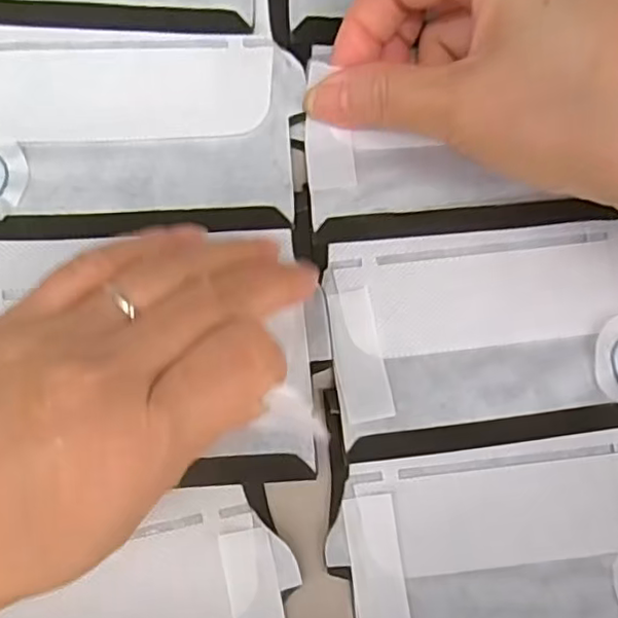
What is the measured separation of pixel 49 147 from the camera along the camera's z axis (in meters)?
0.243

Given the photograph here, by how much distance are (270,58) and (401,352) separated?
0.411 ft

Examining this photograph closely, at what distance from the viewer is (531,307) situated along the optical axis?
25.9cm

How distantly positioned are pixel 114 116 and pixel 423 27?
122 millimetres

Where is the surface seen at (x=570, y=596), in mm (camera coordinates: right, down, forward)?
(96, 108, 237)

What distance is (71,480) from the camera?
0.151 meters

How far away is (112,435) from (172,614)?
0.333 ft

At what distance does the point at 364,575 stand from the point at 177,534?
71mm

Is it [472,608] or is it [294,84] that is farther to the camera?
[294,84]

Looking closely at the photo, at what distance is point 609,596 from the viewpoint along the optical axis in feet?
0.782

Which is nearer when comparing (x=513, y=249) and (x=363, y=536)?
(x=363, y=536)

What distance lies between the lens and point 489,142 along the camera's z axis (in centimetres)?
21.9

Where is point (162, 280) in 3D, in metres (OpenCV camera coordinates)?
(-0.043, -0.007, 0.185)

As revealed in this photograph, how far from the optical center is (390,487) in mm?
237

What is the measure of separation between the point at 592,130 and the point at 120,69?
6.61 inches

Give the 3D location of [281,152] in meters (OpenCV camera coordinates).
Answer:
(-0.012, -0.058, 0.256)

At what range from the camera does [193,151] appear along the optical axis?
0.251 metres

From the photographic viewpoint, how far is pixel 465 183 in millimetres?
258

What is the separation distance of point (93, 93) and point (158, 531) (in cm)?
16.8

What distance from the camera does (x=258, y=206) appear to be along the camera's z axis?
250 millimetres
